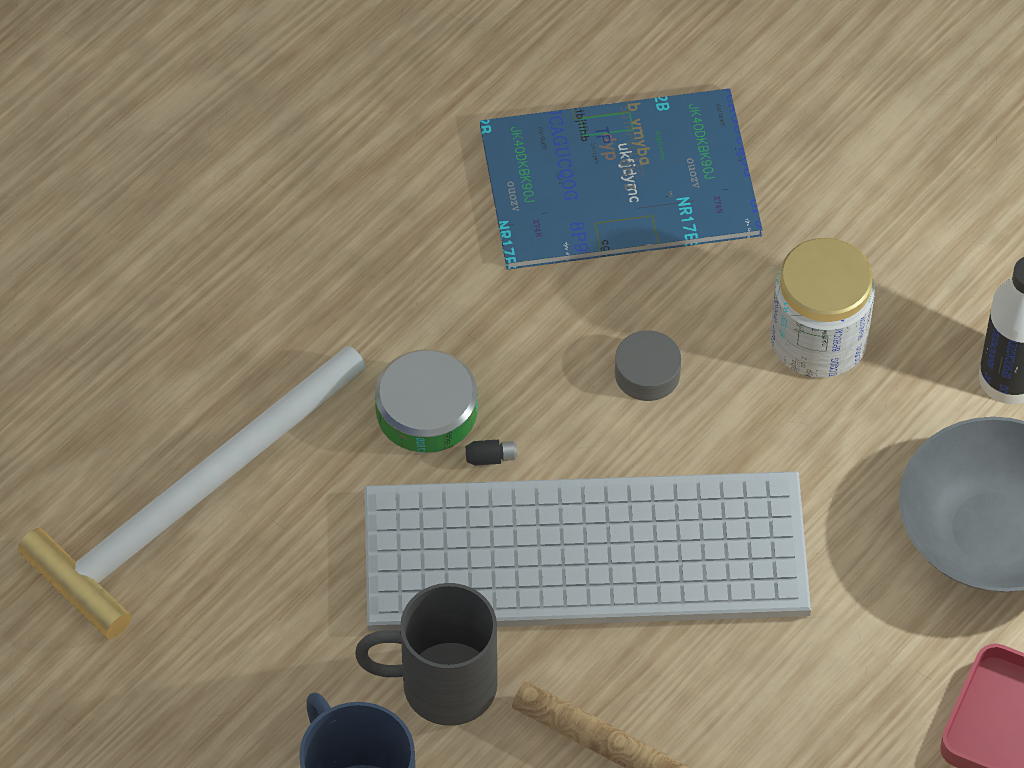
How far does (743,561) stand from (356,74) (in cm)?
59.8

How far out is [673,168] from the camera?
3.362 metres

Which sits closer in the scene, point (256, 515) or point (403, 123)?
point (256, 515)

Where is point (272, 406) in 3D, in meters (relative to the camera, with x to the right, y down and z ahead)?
(-0.199, 0.019, 3.222)

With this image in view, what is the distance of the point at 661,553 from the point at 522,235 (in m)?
0.335

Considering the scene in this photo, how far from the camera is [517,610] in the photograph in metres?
3.130

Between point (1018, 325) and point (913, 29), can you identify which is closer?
point (1018, 325)

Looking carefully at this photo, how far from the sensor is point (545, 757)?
3076mm

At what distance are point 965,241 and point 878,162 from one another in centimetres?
10.9

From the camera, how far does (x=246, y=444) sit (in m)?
3.200

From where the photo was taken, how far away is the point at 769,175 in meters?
3.371

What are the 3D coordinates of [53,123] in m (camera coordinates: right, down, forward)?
(-0.402, -0.228, 3.401)

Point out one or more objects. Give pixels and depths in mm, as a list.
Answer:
- can (426, 401): 3209 mm
- keyboard (593, 548): 3157 mm

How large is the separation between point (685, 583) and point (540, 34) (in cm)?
57.6

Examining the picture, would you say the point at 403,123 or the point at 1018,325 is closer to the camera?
the point at 1018,325

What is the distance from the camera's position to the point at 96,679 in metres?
3.113

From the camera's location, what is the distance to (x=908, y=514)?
315.1cm

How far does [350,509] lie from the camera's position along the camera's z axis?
125.81 inches
